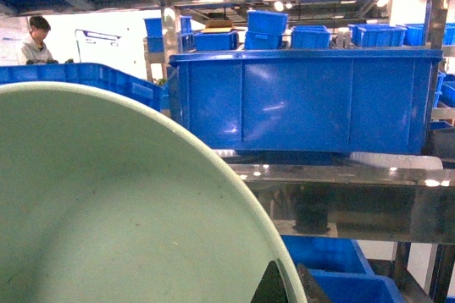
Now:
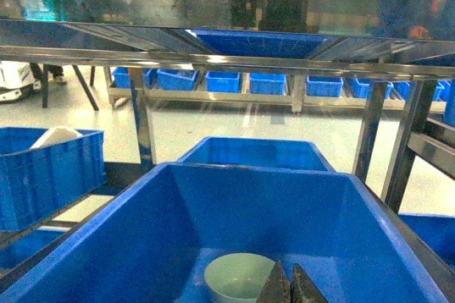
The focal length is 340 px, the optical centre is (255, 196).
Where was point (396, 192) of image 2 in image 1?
[441, 282]
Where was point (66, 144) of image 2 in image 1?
hidden
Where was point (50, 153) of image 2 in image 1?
hidden
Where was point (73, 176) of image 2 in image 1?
hidden
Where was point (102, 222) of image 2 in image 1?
out of view
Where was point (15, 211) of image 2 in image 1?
out of view
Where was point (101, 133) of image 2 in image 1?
hidden
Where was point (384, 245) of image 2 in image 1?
out of view
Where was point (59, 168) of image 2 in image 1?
hidden
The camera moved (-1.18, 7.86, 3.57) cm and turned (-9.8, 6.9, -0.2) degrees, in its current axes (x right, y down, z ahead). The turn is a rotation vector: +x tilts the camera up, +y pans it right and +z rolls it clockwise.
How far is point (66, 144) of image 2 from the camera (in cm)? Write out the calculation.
In image 1: hidden, so can't triangulate
Depth by eye: about 84.3 cm
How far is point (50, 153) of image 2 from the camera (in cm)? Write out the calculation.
In image 1: hidden, so can't triangulate
Depth by eye: about 78.0 cm
